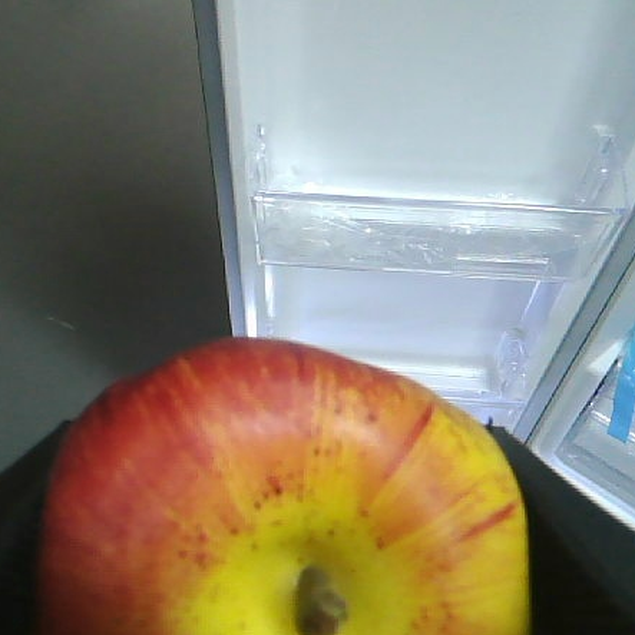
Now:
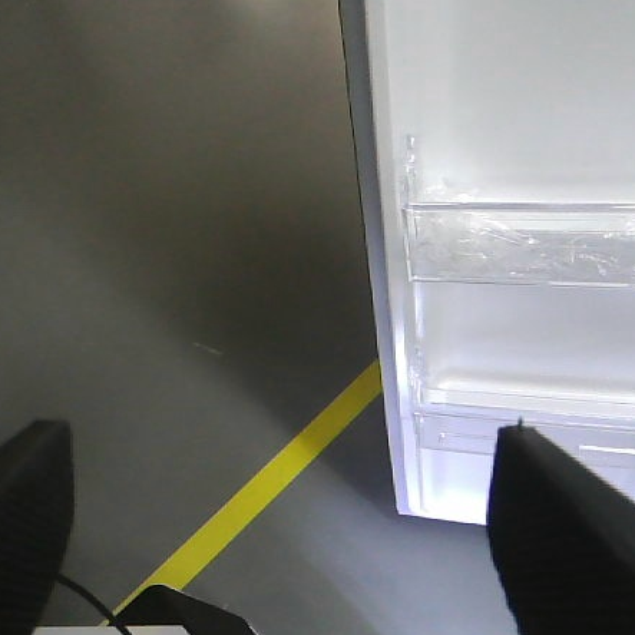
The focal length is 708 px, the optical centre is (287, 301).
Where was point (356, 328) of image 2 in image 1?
[214, 305]
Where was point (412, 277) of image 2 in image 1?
[261, 260]
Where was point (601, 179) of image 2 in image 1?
[431, 176]
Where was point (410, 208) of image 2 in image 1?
[259, 196]
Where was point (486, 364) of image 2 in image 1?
[331, 341]
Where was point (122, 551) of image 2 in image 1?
out of view
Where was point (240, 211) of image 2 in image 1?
[97, 182]
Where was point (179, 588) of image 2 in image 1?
hidden
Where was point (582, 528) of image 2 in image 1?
on the gripper
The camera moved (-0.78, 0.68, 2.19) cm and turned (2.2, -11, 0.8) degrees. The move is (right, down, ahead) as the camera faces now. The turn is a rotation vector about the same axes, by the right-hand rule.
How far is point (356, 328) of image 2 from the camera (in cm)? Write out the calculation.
In image 1: (214, 305)
Lens distortion: small
With the camera's turn undone = (214, 305) rotated by (-2.2, 11, -0.8) degrees = (351, 332)
Shift in x = 351 - 356 = -5 px, too small to triangulate
Depth ~ 137.0 cm
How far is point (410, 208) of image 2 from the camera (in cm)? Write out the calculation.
In image 1: (259, 196)
Lens distortion: small
With the camera's turn undone = (259, 196) rotated by (-2.2, 11, -0.8) degrees = (394, 222)
Shift in x = 394 - 410 = -16 px
Pixels from centre = 394 - 287 = 107 px
Depth = (focal length * move right - pixels from centre * move ahead) / shift = (708 * (-0.78) - 107 * 2.19) / (-16) = (-552.24 - 234.33) / (-16) = -786.57 / (-16) = 49.2 cm
